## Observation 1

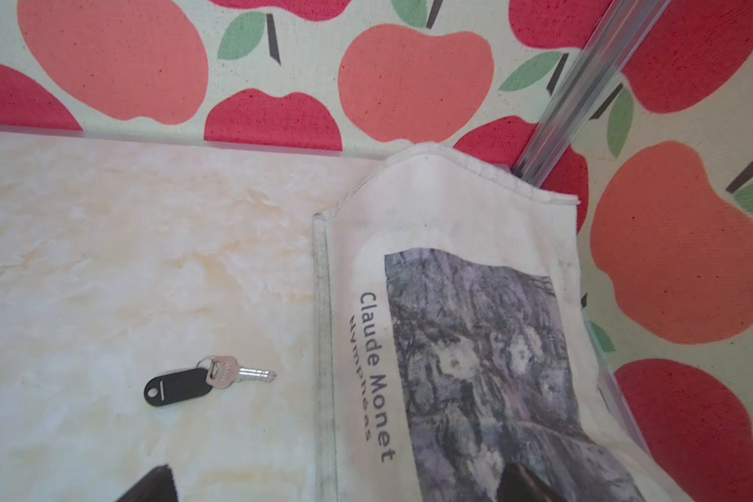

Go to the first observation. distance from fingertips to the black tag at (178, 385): 0.205 metres
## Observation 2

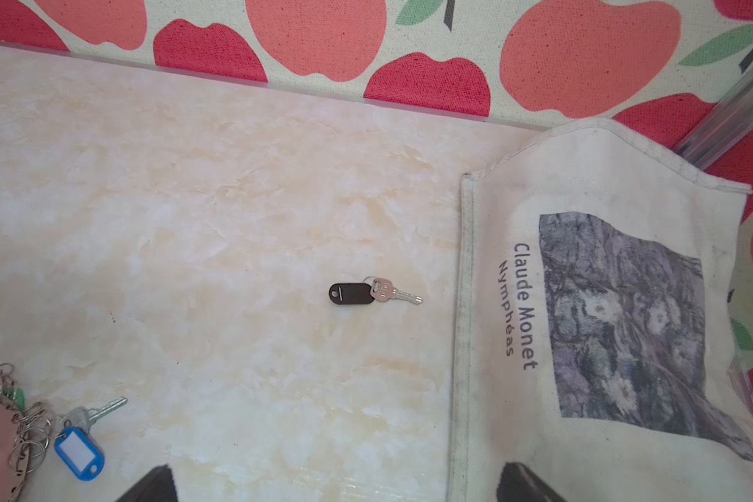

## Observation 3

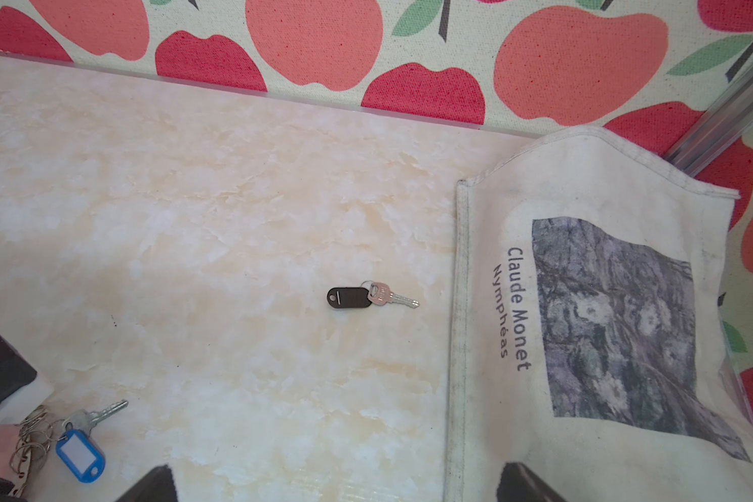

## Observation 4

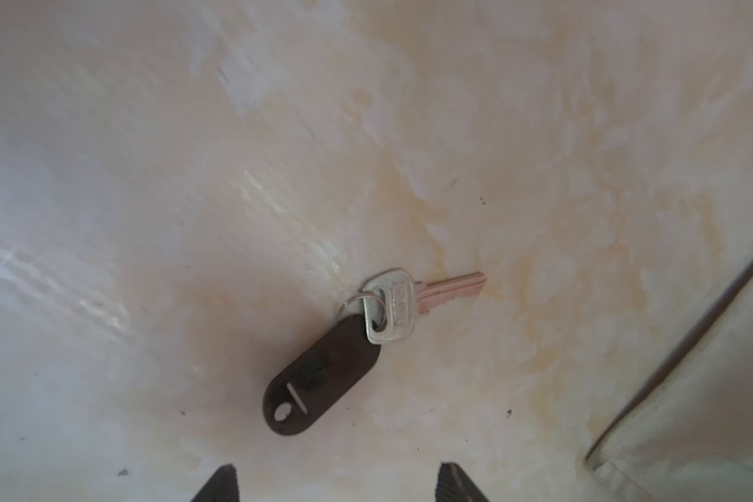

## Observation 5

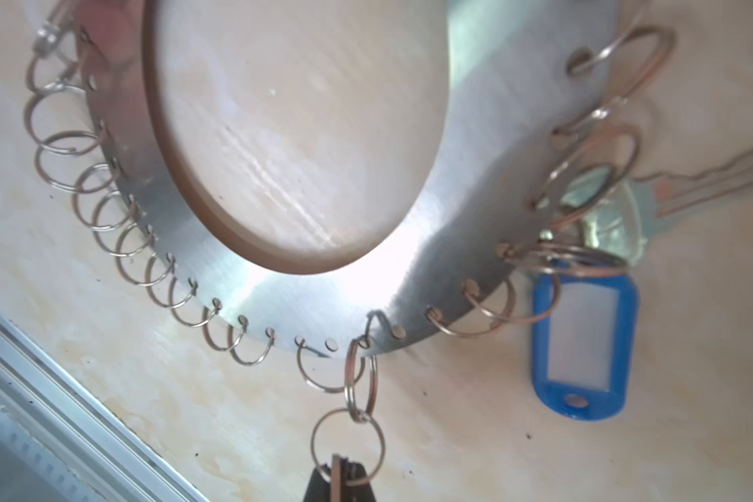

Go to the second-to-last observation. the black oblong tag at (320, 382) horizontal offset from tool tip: left by 0.004 metres
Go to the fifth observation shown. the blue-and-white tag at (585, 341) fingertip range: 0.079 metres
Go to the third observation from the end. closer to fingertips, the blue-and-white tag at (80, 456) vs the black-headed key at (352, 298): the black-headed key
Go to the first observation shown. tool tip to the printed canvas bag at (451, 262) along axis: 0.174 metres
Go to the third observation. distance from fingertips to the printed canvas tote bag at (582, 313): 0.251 metres
